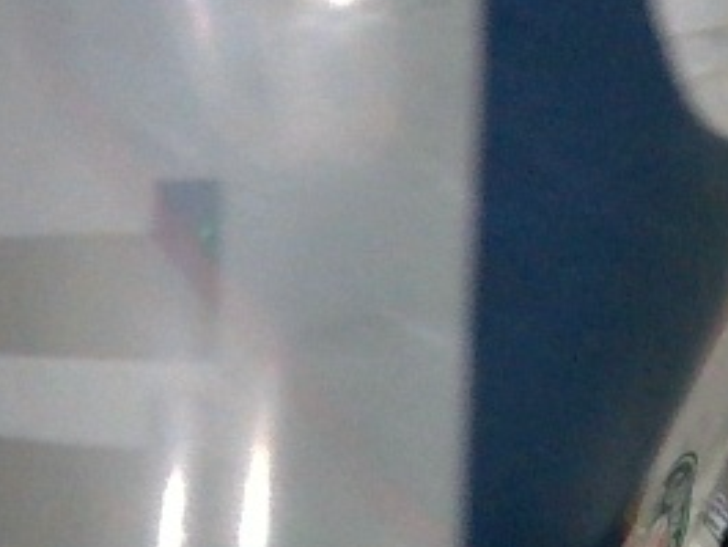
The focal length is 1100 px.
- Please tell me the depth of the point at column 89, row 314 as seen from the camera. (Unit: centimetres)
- About 5.9 centimetres
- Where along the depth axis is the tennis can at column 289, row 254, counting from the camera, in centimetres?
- About 6.2 centimetres
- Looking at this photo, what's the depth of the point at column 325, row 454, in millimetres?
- About 61 millimetres
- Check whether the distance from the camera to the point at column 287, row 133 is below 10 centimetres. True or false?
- True
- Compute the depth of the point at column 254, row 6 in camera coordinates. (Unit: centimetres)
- About 6.3 centimetres
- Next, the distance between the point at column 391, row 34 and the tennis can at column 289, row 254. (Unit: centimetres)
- About 1.7 centimetres
